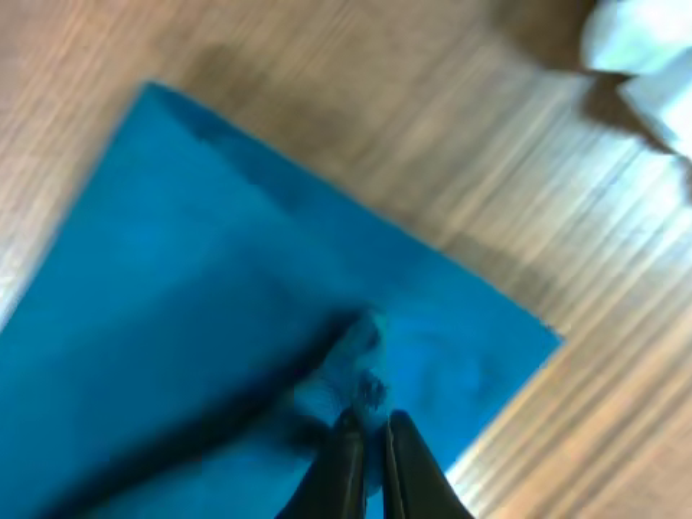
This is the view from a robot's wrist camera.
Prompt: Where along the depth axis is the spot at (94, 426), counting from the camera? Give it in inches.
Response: 7.8 inches

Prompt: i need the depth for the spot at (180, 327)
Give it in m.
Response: 0.186 metres

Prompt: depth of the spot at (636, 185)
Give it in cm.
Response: 17.5 centimetres

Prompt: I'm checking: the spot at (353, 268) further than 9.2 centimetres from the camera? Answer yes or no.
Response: yes

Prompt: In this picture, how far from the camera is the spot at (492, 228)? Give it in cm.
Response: 18.0 centimetres

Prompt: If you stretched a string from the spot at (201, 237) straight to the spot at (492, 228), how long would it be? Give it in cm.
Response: 11.0 centimetres

